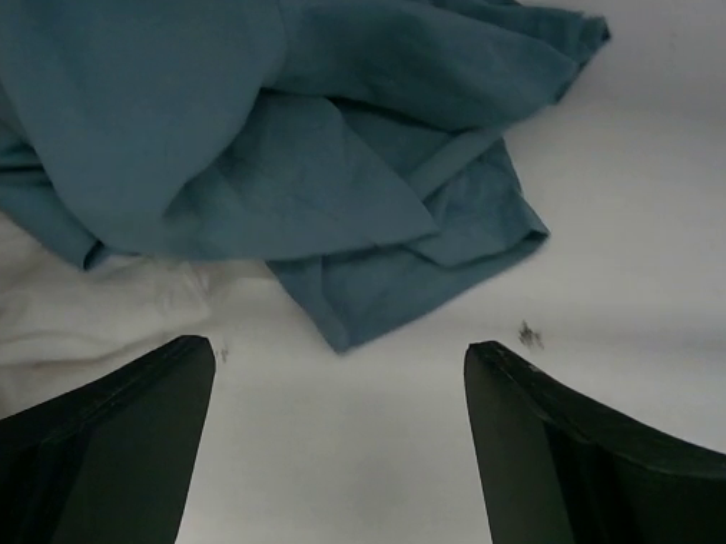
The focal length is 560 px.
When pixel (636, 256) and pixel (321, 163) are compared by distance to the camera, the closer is pixel (321, 163).
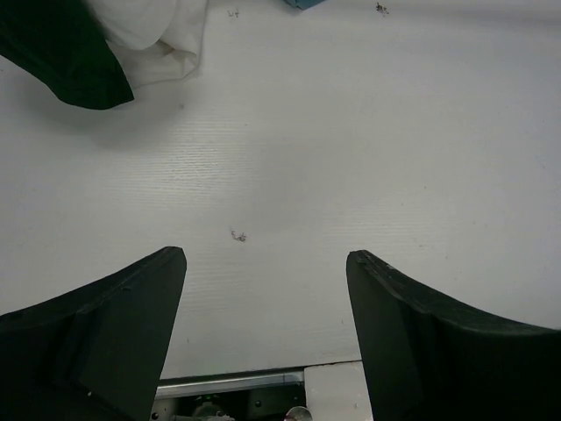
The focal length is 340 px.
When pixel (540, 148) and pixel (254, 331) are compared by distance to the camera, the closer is pixel (254, 331).
